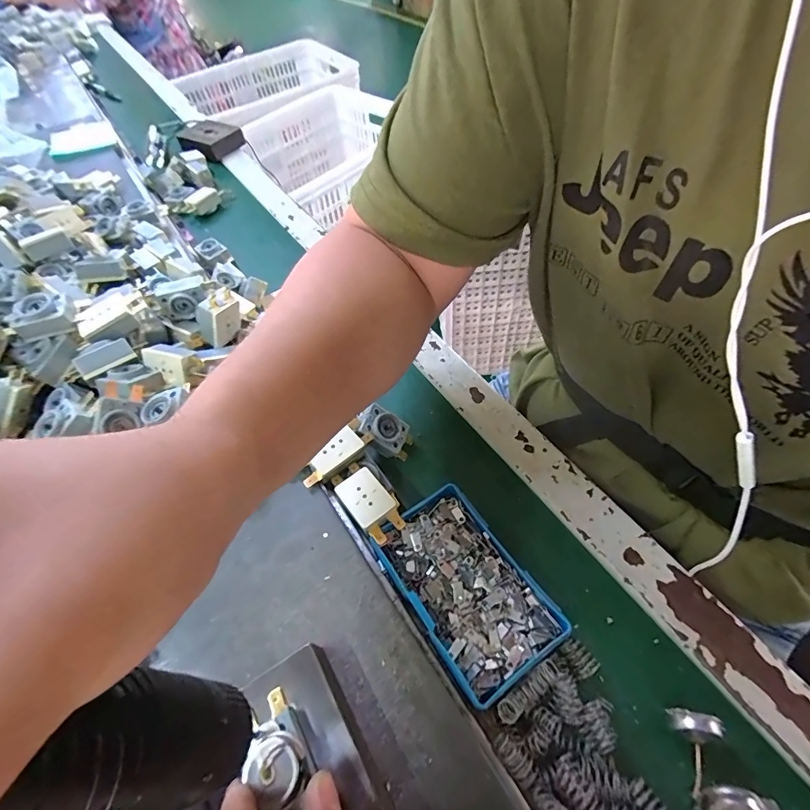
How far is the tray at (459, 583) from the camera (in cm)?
27.9
